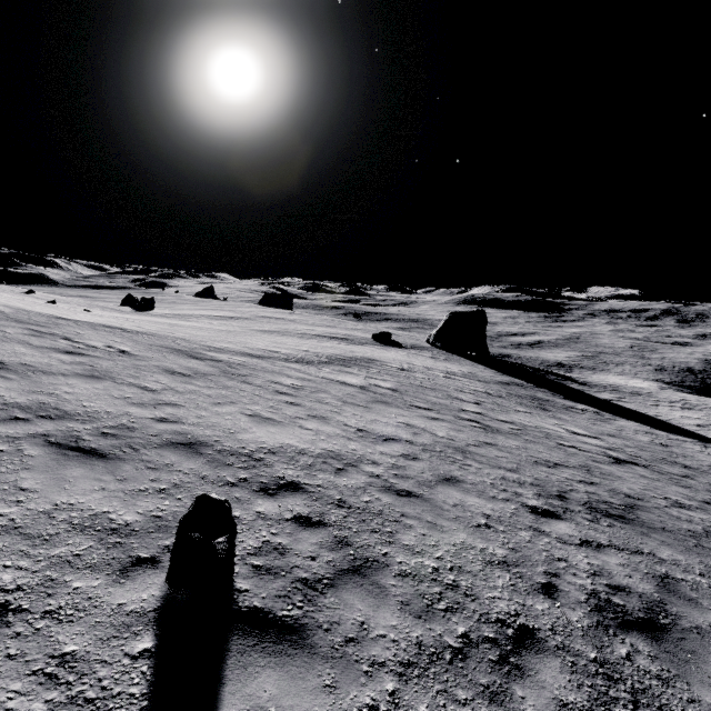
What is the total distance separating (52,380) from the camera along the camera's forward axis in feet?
27.0

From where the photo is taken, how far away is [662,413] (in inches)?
1158

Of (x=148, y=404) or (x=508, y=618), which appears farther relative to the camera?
(x=148, y=404)

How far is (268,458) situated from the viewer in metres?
7.41

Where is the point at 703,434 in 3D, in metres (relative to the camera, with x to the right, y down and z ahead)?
(24.60, 5.61, 25.11)

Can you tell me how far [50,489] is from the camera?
4.88 metres

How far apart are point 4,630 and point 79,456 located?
3.08 meters

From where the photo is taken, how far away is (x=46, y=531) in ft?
13.8

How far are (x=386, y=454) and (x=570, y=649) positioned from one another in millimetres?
5039

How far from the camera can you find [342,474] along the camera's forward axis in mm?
7535

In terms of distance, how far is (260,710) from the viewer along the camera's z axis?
3.10 meters

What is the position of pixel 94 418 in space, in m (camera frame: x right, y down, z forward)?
(-5.19, 1.25, 7.08)

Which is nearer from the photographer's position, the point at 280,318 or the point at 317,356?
the point at 317,356

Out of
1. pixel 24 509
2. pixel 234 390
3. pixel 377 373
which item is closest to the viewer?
pixel 24 509

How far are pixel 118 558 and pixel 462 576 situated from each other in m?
4.71

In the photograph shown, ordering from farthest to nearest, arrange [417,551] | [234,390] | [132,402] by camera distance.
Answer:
[234,390] > [132,402] > [417,551]

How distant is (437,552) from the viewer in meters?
5.83

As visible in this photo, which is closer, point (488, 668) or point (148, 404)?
point (488, 668)

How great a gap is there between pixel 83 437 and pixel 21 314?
38.9 feet

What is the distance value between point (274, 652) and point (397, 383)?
15.2m

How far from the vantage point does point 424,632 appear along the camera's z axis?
4348mm

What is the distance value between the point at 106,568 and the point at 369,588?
319 cm

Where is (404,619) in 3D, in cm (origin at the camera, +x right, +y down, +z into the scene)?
(62, 331, 446)
